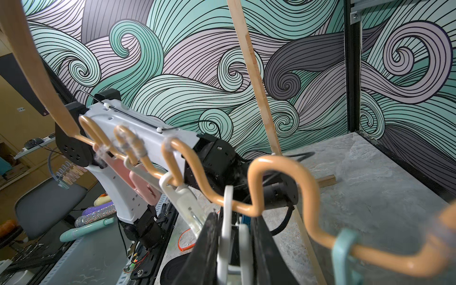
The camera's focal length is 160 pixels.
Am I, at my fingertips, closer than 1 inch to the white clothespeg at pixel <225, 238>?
yes
